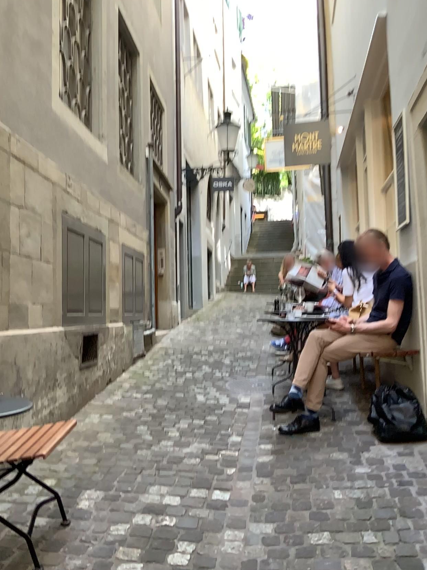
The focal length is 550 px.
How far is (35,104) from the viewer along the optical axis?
12.3 ft

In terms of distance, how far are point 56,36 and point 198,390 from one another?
3151 mm

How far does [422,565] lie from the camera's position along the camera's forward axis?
2115 mm

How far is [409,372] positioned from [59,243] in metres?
2.66

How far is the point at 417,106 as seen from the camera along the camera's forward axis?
3.36m

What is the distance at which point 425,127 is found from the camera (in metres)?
3.42

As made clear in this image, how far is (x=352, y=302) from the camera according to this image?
4782 mm

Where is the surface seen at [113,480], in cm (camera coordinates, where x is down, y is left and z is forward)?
(107, 55, 301)

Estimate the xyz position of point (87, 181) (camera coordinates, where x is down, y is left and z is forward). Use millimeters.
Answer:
(-915, 1112, 4821)

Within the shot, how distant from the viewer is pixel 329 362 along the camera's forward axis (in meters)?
3.80

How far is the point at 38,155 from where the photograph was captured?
367cm

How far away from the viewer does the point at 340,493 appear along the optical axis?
9.10ft

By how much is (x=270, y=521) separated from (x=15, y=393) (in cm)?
170

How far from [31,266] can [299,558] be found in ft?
7.71

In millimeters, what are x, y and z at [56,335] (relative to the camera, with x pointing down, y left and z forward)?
(368, 1132, 3957)

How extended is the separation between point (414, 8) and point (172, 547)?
130 inches

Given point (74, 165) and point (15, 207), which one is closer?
point (15, 207)

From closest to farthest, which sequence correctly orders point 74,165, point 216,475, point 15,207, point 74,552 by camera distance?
point 74,552, point 216,475, point 15,207, point 74,165

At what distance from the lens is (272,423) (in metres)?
3.91

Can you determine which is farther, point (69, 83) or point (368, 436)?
point (69, 83)

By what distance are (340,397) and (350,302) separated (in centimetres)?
85

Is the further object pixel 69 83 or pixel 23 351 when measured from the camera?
pixel 69 83

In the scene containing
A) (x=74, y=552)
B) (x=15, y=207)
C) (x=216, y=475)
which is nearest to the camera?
(x=74, y=552)
